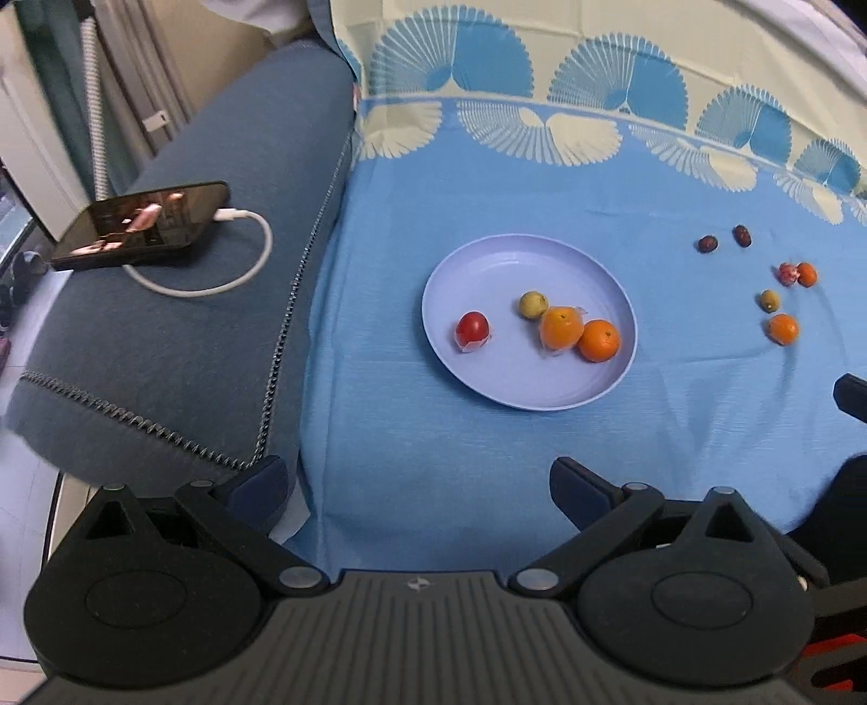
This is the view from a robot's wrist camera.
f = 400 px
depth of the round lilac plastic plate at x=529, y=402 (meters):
0.324
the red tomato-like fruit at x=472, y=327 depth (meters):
0.335
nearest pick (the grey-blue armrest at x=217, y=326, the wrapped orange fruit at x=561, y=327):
grey-blue armrest
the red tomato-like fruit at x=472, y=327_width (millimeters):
32
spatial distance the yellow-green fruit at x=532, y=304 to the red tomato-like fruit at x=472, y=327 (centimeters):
6.5
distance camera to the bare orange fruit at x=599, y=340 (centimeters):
32.3
